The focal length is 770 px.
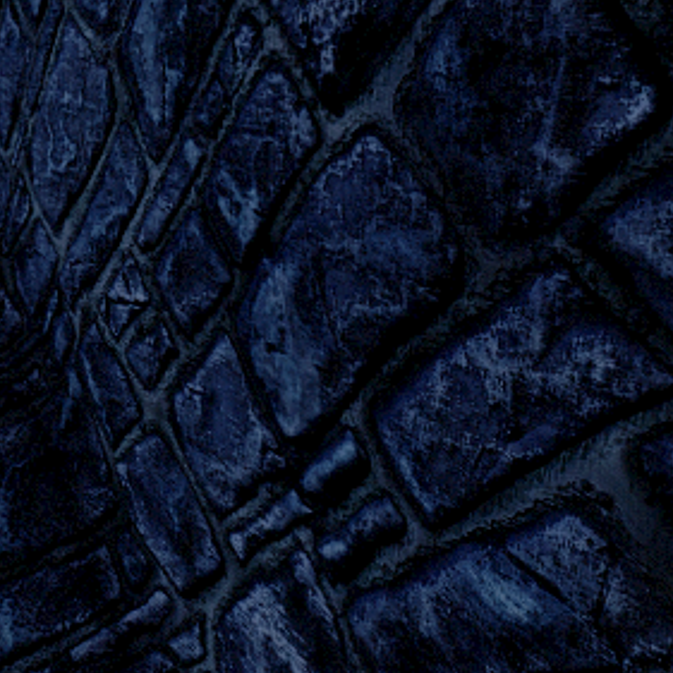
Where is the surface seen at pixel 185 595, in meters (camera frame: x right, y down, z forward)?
(-0.73, 1.20, 3.77)

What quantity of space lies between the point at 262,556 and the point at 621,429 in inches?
69.0

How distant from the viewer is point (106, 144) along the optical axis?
134 inches

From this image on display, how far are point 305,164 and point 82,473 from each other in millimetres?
2761

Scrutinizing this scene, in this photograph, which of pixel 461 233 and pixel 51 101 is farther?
pixel 51 101

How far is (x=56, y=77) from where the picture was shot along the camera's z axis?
3656 mm

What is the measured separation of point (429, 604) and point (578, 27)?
5.52 ft

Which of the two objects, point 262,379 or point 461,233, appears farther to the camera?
point 262,379

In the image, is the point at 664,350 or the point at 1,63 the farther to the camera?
the point at 1,63

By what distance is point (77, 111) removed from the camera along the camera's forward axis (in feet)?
11.6

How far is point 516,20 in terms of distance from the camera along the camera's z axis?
1.72 m

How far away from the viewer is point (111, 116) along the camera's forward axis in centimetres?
330

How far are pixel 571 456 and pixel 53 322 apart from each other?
333cm

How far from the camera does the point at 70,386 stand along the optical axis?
14.4 feet

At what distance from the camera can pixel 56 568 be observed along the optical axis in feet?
14.2

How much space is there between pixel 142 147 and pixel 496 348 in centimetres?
188

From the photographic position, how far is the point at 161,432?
359 centimetres

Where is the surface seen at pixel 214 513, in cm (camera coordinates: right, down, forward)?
(-53, 74, 337)

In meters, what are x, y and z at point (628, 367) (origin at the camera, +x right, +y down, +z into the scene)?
(0.63, 0.06, 1.75)

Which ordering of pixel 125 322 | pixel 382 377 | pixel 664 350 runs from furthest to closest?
1. pixel 125 322
2. pixel 382 377
3. pixel 664 350

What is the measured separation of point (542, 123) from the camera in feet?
5.70

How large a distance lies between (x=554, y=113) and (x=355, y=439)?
123 centimetres

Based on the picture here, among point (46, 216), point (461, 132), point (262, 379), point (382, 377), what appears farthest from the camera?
point (46, 216)
